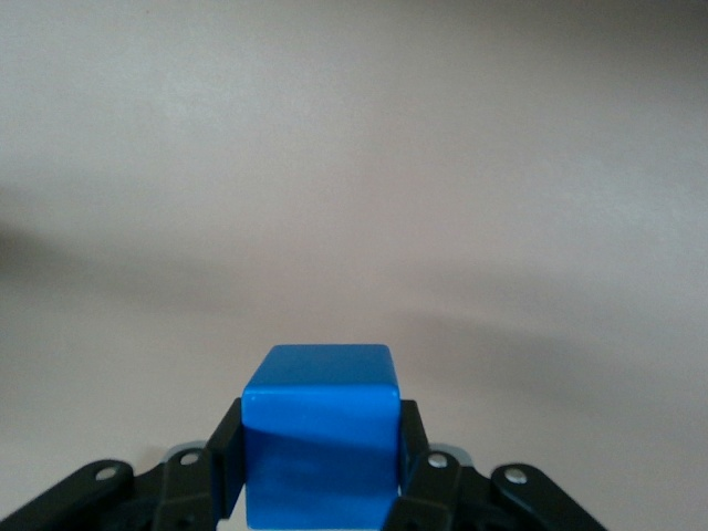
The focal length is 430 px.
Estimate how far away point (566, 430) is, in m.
0.452
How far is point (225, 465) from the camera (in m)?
0.120
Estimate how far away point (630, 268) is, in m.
0.414
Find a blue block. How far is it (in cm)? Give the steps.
Location: (321, 404)
Edge pixels: (245, 436), (397, 436)
Span in pixels = 397 - 245 = 152 px
Physical span ≈ 4.7 cm
Distance = focal length × physical span / span in pixels = 430 × 4.7 / 152 = 13.3 cm
